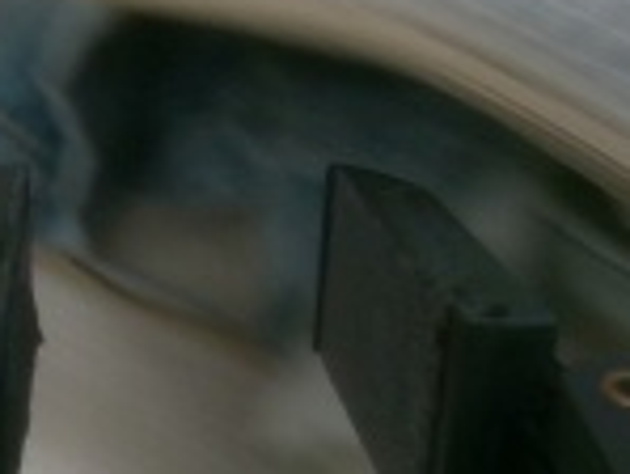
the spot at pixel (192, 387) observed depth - 19.7 cm
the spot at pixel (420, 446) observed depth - 8.2 cm
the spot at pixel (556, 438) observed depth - 7.7 cm
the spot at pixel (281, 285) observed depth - 20.2 cm
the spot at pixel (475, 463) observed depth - 8.1 cm
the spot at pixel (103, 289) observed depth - 19.9 cm
